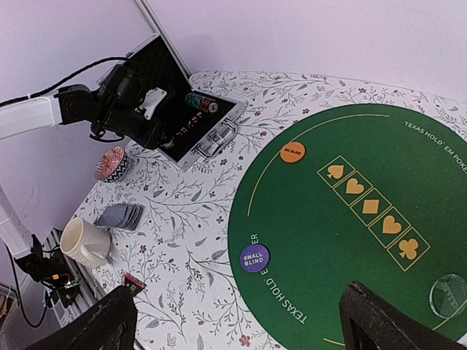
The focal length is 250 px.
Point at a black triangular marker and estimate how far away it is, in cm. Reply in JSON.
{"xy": [133, 283], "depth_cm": 42.1}
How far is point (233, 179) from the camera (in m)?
0.486
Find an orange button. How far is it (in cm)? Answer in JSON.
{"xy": [292, 152], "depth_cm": 46.5}
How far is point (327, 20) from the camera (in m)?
0.440
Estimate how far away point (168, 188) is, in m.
0.544
